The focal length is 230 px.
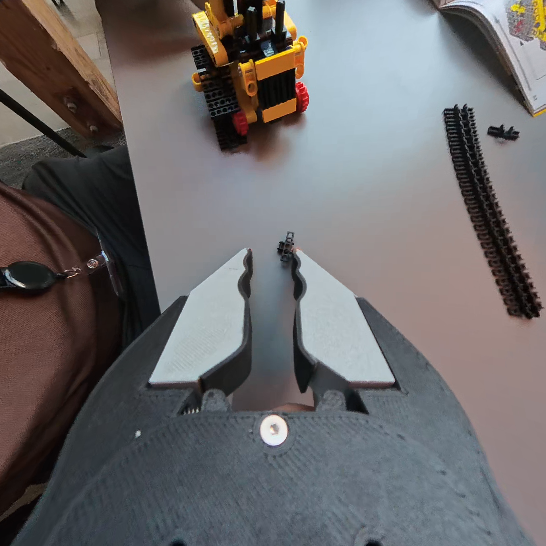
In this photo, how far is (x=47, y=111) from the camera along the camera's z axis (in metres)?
1.051

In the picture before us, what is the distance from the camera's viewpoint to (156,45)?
19.1 cm

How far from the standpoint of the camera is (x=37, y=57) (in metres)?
0.725

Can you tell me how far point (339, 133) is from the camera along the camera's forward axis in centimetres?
17.3

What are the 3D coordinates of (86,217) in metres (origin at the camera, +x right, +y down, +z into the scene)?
(-0.266, -0.079, 0.326)

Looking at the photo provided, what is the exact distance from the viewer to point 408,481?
43 millimetres

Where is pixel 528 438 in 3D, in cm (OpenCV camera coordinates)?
(14.9, 9.7, 13.4)

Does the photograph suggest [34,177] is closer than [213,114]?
No

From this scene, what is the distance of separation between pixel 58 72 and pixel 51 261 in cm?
99.8

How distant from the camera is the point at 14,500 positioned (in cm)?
19.0

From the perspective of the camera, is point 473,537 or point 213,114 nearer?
point 473,537

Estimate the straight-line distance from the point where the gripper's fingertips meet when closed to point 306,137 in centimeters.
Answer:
9.4

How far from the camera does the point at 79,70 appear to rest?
31.43 inches

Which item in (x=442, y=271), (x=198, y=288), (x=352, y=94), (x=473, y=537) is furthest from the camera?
(x=352, y=94)

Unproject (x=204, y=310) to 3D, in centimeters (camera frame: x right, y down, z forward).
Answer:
(-2.6, 1.4, 8.7)

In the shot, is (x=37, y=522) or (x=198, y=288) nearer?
(x=37, y=522)

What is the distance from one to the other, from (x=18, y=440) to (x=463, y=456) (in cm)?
27.3

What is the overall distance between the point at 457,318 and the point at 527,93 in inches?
7.01

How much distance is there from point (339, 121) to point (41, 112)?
5.061 ft

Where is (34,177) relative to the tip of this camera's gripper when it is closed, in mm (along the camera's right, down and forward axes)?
(-356, -128, 190)

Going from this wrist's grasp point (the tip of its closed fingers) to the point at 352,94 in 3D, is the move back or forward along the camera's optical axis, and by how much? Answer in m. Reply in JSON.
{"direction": "forward", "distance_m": 0.026}

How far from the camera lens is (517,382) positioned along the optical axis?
0.140m

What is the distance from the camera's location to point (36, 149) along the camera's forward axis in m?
1.016

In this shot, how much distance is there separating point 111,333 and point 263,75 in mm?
292

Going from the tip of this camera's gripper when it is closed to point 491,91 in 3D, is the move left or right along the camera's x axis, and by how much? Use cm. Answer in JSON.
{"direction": "right", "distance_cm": 16.9}

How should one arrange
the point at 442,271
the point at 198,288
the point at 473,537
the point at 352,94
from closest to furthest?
the point at 473,537 < the point at 198,288 < the point at 442,271 < the point at 352,94

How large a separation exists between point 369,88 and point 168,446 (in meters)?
0.244
